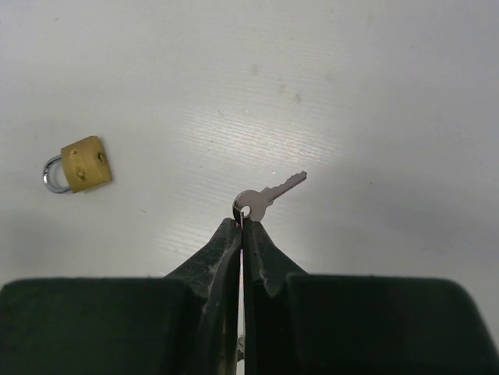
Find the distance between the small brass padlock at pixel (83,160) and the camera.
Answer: Close to 29.4 centimeters.
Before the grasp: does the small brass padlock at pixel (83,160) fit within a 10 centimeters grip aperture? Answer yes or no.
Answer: yes
